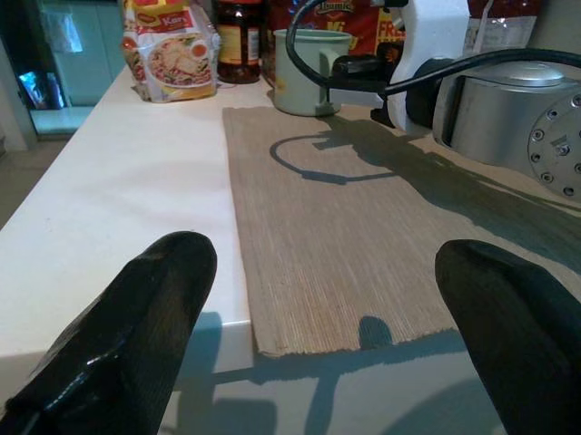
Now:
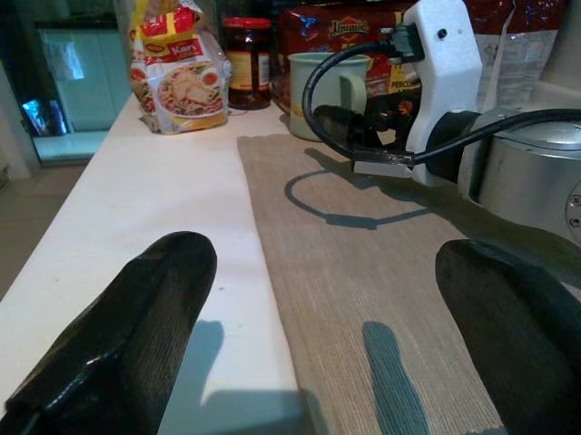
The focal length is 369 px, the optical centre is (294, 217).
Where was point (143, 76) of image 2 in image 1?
[135, 45]
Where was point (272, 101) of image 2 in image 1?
[261, 77]
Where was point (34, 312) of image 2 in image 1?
[26, 244]
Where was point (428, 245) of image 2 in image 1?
[384, 204]
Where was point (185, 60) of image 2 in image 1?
[176, 31]
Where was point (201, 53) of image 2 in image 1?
[191, 24]
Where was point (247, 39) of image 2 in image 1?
[237, 14]
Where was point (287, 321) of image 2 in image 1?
[246, 258]
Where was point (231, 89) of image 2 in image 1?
[220, 62]
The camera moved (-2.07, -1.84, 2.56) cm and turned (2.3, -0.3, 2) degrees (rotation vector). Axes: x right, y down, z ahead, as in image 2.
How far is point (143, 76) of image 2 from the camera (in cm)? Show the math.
Match in image 1: (135, 45)
Lens distortion: small
Without the rotation = (135, 45) rotated by (-2.3, 0.3, -2) degrees = (134, 69)
Disparity in x = 134 - 143 = -9 px, too small to triangulate
Depth ≈ 37.2 cm
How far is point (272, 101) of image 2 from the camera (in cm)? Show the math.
Match in image 1: (261, 77)
Lens distortion: small
Without the rotation = (261, 77) rotated by (-2.3, 0.3, -2) degrees = (259, 95)
Disparity in x = 259 - 272 = -13 px
Pixels from centre = 259 - 294 = -35 px
Depth = (focal length · move right - pixels from centre · move ahead) / disparity = (369 · (-2.07) - (-35) · 2.56) / (-13) = (-763.83 - (-89.6)) / (-13) = -674.23 / (-13) = 51.9 cm
